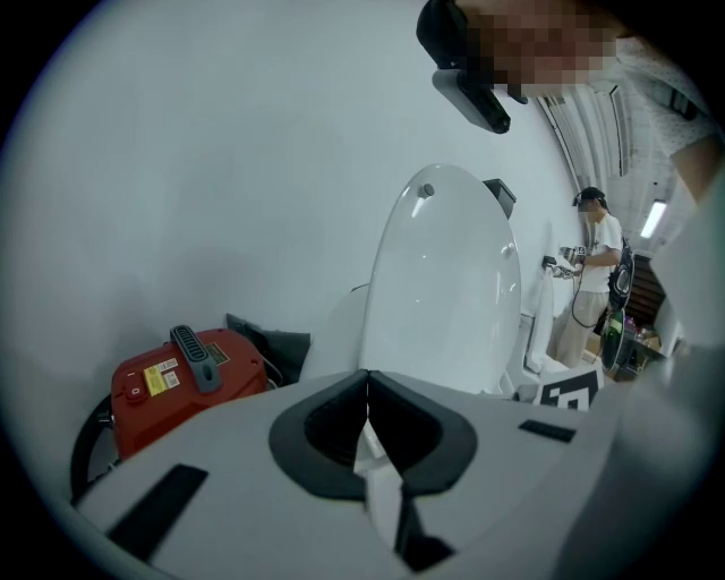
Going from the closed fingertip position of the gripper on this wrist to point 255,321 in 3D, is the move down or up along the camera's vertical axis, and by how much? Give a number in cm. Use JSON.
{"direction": "down", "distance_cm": 4.1}

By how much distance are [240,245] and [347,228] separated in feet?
0.98

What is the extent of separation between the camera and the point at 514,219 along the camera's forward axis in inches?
29.36

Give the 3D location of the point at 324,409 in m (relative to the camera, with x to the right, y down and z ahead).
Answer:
(-0.018, 0.054, 0.067)

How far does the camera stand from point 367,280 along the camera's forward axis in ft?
1.78

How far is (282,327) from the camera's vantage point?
48.9 centimetres

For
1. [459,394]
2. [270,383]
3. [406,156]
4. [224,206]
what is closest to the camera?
[459,394]

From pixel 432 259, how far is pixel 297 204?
394 millimetres

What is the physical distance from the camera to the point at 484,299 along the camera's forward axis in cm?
26.6

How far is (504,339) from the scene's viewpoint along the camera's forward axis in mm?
290

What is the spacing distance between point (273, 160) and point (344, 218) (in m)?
0.26

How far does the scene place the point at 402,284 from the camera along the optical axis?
6.63 inches

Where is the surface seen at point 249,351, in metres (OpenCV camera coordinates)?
(-0.202, 0.110, 0.258)

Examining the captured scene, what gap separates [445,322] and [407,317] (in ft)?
0.27

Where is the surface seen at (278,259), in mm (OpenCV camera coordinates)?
(-239, -81, 438)

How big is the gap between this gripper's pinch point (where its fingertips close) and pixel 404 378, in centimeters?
2.2

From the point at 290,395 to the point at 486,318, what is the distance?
0.33 m

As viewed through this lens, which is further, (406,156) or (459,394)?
(406,156)

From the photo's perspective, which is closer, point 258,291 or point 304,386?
point 304,386

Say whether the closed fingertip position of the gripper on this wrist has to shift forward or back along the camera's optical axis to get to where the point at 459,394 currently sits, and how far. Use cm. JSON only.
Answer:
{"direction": "back", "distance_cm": 3.9}

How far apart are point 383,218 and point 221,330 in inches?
20.28

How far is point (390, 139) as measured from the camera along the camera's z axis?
436 millimetres

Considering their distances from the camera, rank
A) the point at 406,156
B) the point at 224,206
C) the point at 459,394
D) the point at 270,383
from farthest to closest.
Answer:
the point at 406,156 > the point at 224,206 > the point at 270,383 > the point at 459,394

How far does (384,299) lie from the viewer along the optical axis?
0.16 meters

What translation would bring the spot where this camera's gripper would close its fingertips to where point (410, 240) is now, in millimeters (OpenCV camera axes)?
(40, -104, 61)

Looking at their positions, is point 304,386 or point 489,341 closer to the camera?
point 304,386

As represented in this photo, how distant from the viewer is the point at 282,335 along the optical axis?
0.39 m
